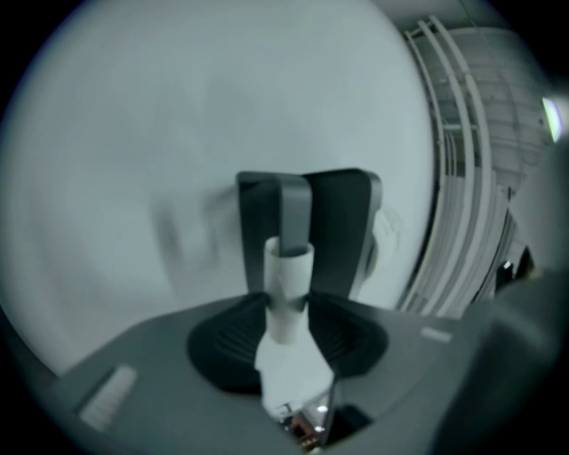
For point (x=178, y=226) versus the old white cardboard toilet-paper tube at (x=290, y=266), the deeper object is point (x=178, y=226).
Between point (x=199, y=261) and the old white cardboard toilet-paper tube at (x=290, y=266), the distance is 113 millimetres.
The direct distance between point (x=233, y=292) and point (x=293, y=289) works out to 116 millimetres.
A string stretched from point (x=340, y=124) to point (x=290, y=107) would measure 92 millimetres.
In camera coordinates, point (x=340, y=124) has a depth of 175 millimetres.
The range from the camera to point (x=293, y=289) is 86 millimetres.
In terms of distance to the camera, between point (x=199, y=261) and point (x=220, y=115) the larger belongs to point (x=199, y=261).
